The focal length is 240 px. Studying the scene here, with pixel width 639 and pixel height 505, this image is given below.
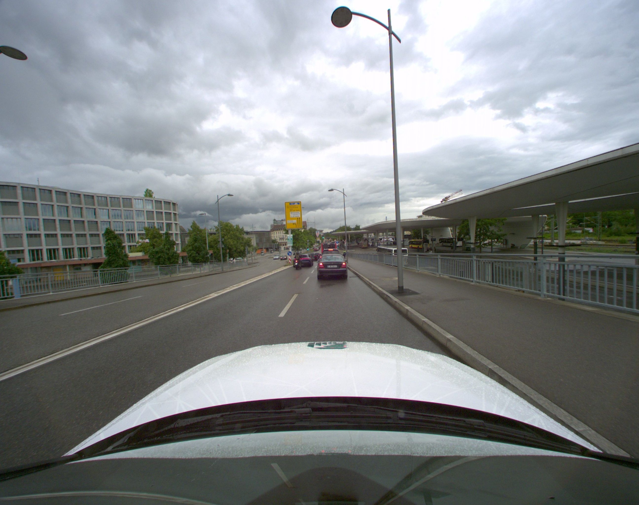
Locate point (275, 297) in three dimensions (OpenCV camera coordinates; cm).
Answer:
(-164, 157, 819)

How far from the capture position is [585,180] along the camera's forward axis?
1026 centimetres

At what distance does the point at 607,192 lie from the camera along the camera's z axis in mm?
11801

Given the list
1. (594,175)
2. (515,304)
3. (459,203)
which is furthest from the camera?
(459,203)

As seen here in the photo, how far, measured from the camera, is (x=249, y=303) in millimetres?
7096

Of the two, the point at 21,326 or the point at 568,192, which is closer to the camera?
the point at 21,326

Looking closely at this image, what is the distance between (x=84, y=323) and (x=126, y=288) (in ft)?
29.4

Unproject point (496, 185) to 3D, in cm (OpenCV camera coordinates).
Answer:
(1018, -380, 1411)

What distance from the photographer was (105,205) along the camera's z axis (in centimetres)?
7053

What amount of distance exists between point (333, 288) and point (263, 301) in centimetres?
343

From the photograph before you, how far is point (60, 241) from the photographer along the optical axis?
60843mm

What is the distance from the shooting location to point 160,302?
8.16 metres

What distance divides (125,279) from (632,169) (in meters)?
25.8

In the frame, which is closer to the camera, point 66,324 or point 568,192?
point 66,324

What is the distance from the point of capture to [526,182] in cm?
1173

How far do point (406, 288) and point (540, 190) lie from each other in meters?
10.5

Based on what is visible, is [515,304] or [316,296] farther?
[316,296]

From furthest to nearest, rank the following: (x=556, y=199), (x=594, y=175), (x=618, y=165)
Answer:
(x=556, y=199), (x=594, y=175), (x=618, y=165)

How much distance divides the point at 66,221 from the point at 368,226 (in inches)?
3076

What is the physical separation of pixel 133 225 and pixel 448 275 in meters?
92.3

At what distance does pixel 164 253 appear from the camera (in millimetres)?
21264

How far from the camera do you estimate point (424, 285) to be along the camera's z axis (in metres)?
8.13

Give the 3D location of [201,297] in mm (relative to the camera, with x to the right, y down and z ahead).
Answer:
(-4507, 1679, 8815)
